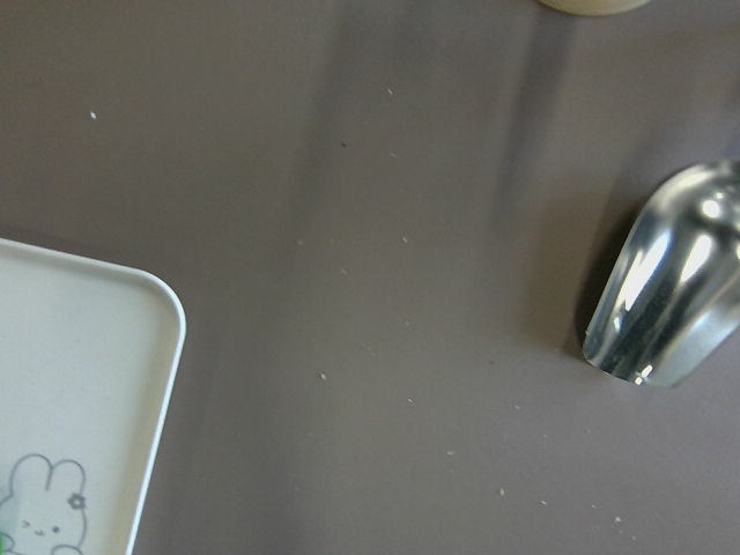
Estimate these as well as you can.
### Need depth of the spot at column 91, row 375 from the camera. Answer in centimetres. Number only.
31.8

### what depth is the spot at column 490, row 446 at
Answer in centimetres. Number only.
34.2

### How far does the spot at column 133, row 89 lie from the point of view of this shot (centimetres)? Number only.
31.9

### Find the depth of the spot at column 629, row 141. Answer in centimetres. Number only.
34.5

### how far is the spot at column 490, row 446 from the spot at column 634, row 512 in real life
Answer in centimetres. Number only.
10.7

### Quick sanity check: the spot at column 208, row 153 more than 20 cm out from the camera? (yes/no)
Yes

### Give me the range from the camera to the spot at column 634, row 512. Answer in centimetres. Number only.
35.0

### Could you tell me how far apart the spot at column 133, row 89 and the spot at column 126, row 326 really are (centimetres)? Number only.
14.2

